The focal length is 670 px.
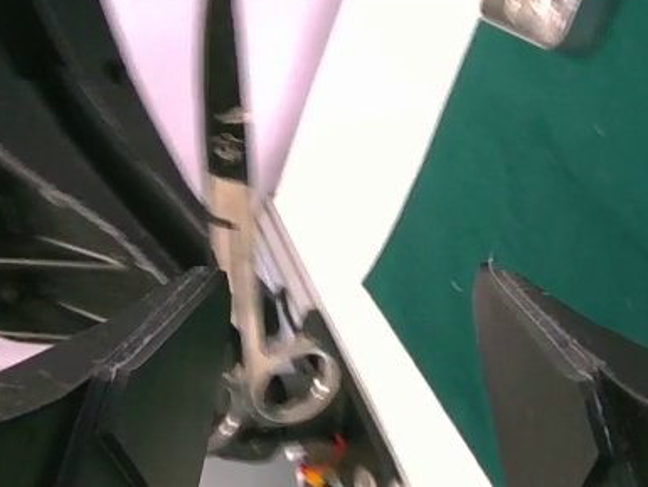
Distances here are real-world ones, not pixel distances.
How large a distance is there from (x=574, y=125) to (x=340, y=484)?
14.96 inches

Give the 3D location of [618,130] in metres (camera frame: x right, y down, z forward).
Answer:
(0.165, -0.063, 0.359)

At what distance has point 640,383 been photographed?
79 mm

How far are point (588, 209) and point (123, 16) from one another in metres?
0.484

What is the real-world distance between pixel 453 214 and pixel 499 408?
0.363m

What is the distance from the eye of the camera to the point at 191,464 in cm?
12.6

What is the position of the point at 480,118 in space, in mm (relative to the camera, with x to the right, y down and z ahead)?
(112, -89, 464)

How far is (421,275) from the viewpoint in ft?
1.695

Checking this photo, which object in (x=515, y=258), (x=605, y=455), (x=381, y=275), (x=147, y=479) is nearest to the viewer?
(x=605, y=455)

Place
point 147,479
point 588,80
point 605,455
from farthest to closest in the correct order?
point 588,80 → point 147,479 → point 605,455

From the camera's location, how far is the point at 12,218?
0.178m

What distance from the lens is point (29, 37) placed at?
17.1 centimetres

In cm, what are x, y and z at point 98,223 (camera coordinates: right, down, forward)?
(-5.2, -0.5, 15.7)

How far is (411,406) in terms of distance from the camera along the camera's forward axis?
52.2 centimetres

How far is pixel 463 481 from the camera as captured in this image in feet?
1.520

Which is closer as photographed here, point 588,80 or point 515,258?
point 588,80

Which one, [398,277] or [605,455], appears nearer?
[605,455]

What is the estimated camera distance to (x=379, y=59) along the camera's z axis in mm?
598

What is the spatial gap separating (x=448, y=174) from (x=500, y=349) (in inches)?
14.80

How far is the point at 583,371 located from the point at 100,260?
11.9 centimetres

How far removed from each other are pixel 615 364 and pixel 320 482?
56.4cm

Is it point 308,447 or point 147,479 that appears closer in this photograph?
point 147,479

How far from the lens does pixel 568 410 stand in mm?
89
